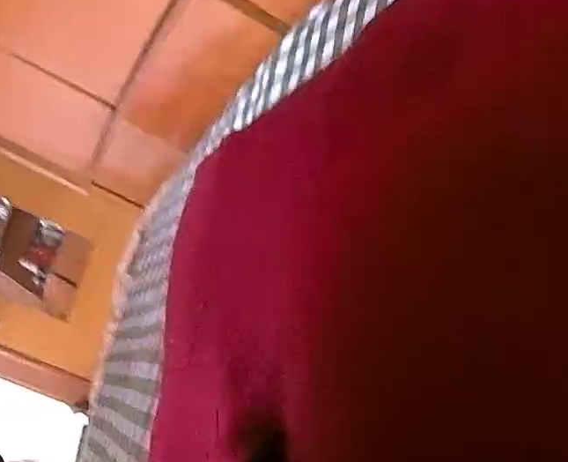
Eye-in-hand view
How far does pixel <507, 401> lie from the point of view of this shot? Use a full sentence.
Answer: The range from the camera to pixel <507, 401> is 2.9 inches.
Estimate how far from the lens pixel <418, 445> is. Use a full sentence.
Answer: Pixel <418, 445> appears at a camera distance of 3.1 inches.
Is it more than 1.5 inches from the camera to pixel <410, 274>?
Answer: Yes
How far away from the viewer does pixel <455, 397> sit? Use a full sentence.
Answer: Relative to the camera, pixel <455, 397> sits at a depth of 3.1 inches.
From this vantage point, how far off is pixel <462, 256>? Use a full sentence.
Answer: Looking through the camera, pixel <462, 256> is about 3.4 inches away.
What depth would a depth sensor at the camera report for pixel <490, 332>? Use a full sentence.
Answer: Measured from the camera, pixel <490, 332> is 3.1 inches away.
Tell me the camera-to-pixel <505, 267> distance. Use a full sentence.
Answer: The camera sees pixel <505, 267> at a depth of 3.2 inches.
